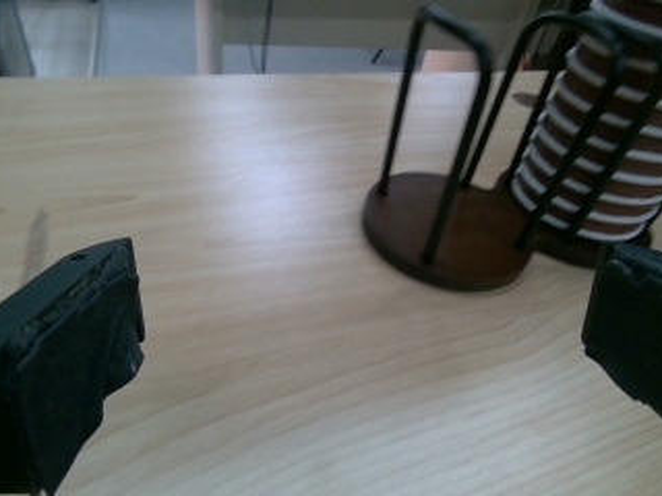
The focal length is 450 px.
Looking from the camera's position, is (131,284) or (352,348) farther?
(352,348)

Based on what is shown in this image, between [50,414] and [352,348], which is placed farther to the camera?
[352,348]

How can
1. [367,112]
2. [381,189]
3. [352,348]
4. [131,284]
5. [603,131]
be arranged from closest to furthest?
[131,284] < [352,348] < [603,131] < [381,189] < [367,112]

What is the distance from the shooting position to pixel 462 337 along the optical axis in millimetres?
231

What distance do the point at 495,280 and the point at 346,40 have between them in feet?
4.979

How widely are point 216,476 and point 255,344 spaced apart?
0.201 ft

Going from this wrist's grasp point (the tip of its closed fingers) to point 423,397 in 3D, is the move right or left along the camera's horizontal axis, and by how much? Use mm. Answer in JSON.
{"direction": "right", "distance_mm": 35}

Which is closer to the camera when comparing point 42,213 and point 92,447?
point 92,447

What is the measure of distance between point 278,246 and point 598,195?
187mm

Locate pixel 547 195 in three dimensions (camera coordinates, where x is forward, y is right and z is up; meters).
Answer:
(0.253, 0.120, 0.029)

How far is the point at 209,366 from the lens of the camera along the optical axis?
0.198m

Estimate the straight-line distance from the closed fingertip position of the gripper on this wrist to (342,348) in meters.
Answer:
0.114

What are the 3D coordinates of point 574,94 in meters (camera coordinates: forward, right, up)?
(0.257, 0.137, 0.087)

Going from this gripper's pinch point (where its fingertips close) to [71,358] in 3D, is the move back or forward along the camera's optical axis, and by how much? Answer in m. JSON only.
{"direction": "back", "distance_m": 0.047}

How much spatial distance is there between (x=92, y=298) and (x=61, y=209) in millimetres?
231

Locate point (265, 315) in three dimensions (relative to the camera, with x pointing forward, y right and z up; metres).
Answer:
(0.225, -0.033, -0.034)

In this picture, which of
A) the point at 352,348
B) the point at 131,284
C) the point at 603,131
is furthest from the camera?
the point at 603,131

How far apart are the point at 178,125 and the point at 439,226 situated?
23.2cm

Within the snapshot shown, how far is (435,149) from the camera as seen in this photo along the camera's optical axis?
383mm

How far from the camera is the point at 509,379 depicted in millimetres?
216

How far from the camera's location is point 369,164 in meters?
0.351

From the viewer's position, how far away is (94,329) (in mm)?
70

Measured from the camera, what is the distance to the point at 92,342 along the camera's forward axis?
2.76 inches

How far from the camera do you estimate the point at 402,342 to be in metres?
0.224

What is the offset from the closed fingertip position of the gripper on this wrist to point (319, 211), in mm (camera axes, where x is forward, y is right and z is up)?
(184, -14, 26)

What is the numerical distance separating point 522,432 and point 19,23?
2.084 m

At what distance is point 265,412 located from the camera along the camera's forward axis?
18.6cm
